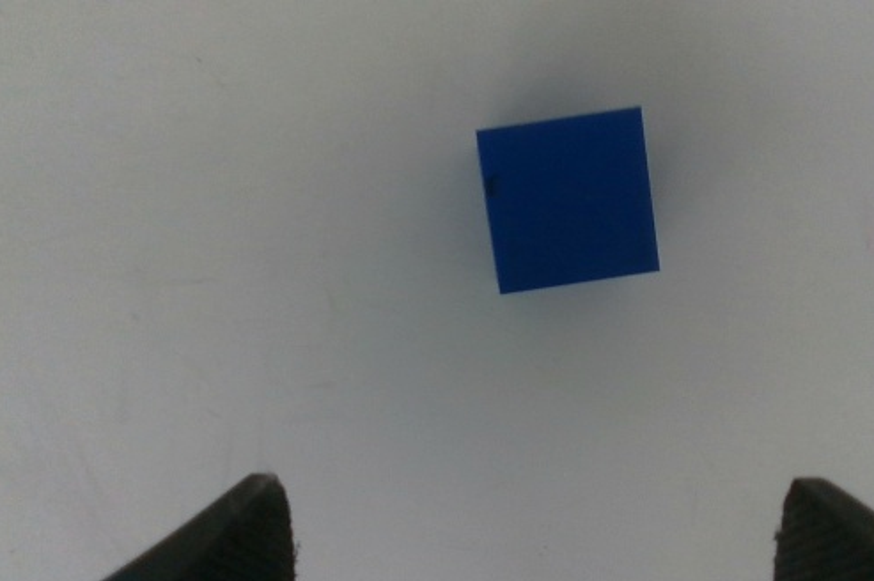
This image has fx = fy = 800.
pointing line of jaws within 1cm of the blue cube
No
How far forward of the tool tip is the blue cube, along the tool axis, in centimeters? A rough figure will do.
~13cm
